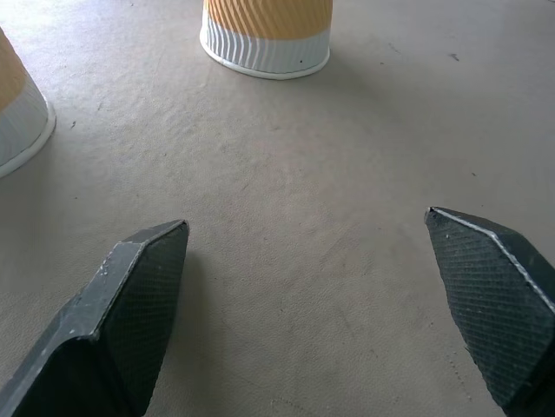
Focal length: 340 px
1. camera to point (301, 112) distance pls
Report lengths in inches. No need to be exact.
6
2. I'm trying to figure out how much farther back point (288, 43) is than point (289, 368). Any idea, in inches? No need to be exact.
3
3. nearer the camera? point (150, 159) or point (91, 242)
point (91, 242)
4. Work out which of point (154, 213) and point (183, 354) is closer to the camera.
point (183, 354)
